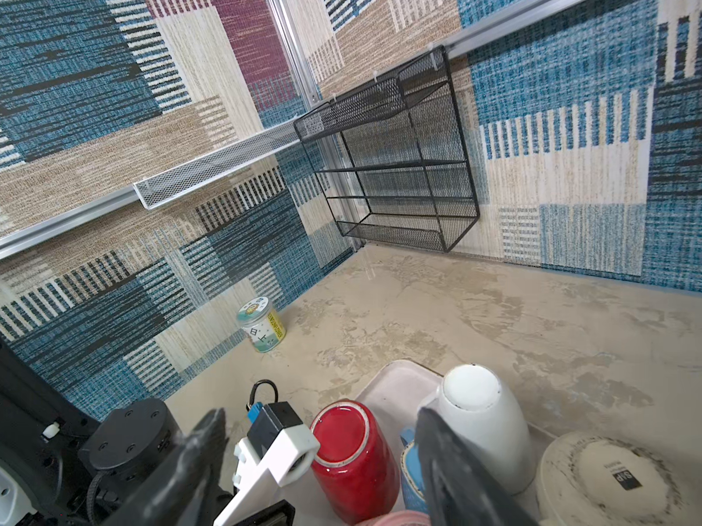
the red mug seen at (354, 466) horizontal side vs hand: Right.
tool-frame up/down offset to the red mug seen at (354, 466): Down by 21 cm.
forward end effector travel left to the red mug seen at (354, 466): 11 cm.
